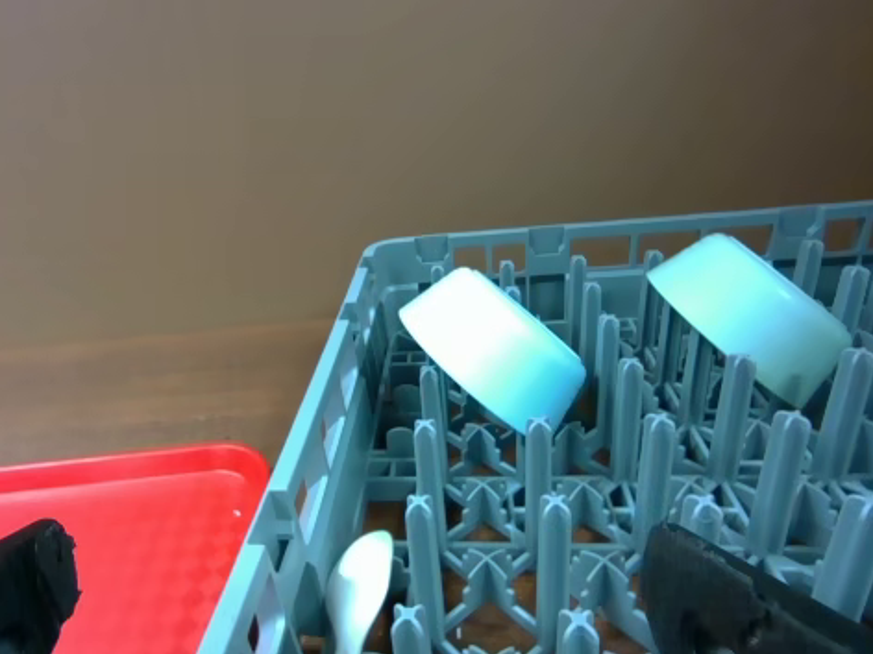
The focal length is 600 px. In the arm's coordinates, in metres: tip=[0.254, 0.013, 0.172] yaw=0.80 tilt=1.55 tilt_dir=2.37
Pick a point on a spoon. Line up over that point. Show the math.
Spoon: at (361, 582)
Going straight down, the gripper lands: below the image
Offset right in the image ≈ -0.017 m
Offset up in the image ≈ 0.117 m
Image right, in the arm's axes = (cos(yaw), sin(yaw)) = (cos(0.80), sin(0.80)) = (0.697, 0.717)
Image up, in the arm's axes = (-sin(yaw), cos(yaw)) = (-0.717, 0.697)
Move = offset right × image right + offset up × image up = -0.017 × (0.697, 0.717) + 0.117 × (-0.717, 0.697) = (-0.096, 0.069) m
Goal = tip + move = (0.254, 0.013) + (-0.096, 0.069) = (0.158, 0.082) m
Length of the move = √((-0.096)² + 0.069²) = 0.118 m
Lined up to begin with (within 0.02 m)? 0.118 ≥ 0.02, so no
